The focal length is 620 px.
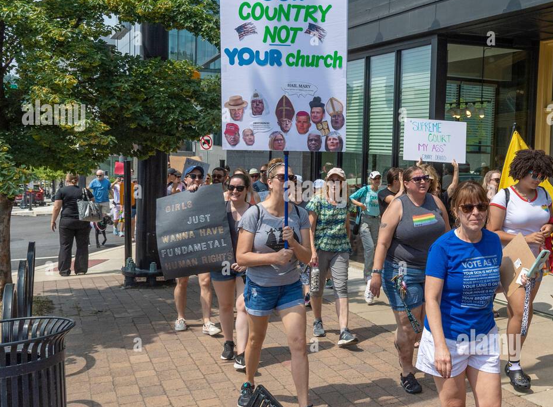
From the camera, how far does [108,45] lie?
26.1 ft

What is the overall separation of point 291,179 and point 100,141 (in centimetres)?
234

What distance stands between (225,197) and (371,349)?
2.55 m

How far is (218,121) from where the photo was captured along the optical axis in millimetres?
8249

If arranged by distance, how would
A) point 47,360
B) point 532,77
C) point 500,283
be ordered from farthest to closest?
1. point 532,77
2. point 500,283
3. point 47,360

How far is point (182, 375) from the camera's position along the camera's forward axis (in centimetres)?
593

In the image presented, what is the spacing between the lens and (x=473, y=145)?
1033 centimetres

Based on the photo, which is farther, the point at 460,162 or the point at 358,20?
the point at 358,20

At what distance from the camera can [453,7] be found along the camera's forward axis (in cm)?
924

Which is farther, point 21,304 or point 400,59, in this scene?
point 400,59

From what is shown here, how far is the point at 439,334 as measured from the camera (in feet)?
11.4

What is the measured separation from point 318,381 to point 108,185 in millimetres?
15280

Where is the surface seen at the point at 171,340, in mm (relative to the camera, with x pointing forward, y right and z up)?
(7105, -1184, -1557)

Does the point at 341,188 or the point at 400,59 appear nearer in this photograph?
the point at 341,188

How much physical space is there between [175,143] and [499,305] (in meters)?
4.93

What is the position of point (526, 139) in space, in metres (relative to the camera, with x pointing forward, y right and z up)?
(10.37, 4.25, 1.09)

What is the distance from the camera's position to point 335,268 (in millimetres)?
6994

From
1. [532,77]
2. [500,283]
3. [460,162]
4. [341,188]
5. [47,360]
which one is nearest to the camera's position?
[47,360]

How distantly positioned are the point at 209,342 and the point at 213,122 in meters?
2.85

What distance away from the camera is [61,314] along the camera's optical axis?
837cm

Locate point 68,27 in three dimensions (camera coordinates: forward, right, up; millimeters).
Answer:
(7220, -2338, 1972)

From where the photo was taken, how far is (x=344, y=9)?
490cm

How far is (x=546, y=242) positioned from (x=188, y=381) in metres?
3.65
